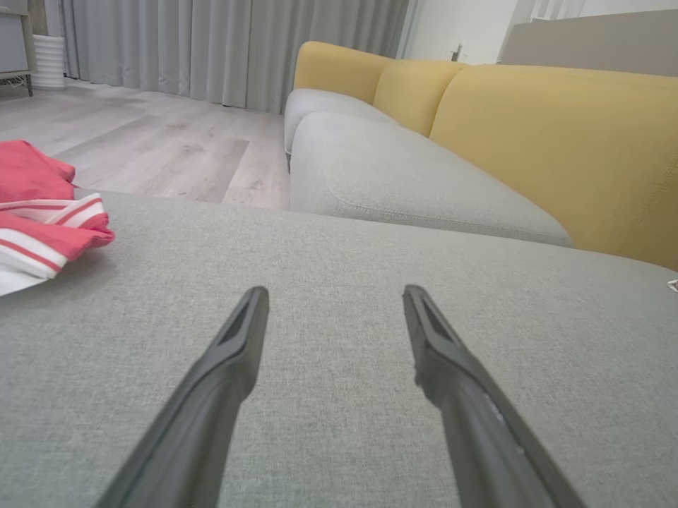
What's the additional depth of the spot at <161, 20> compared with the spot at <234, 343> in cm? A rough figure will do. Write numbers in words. two hundred ninety-four centimetres
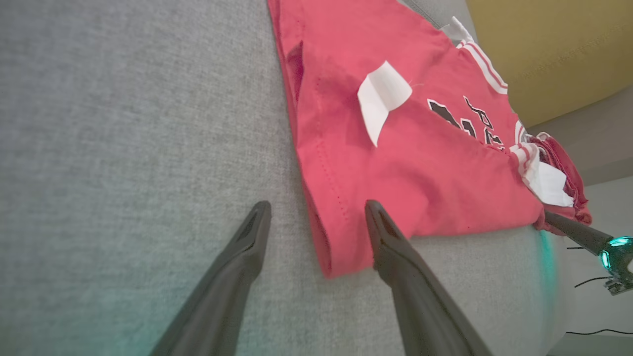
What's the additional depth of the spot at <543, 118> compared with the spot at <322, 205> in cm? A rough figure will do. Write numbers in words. sixty-four centimetres
